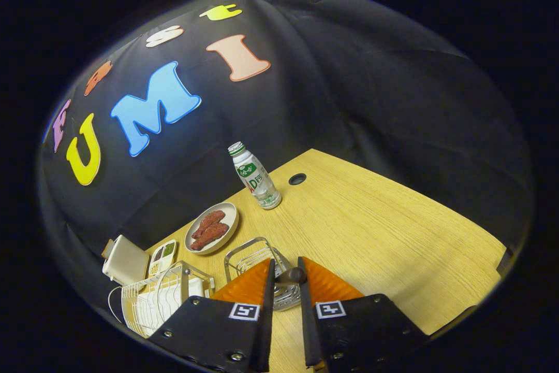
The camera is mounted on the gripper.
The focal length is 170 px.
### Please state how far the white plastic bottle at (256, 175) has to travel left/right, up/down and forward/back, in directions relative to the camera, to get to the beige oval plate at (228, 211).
left: 10.8 cm, down: 10.6 cm, forward: 11.8 cm

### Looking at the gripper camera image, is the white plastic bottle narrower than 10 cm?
yes

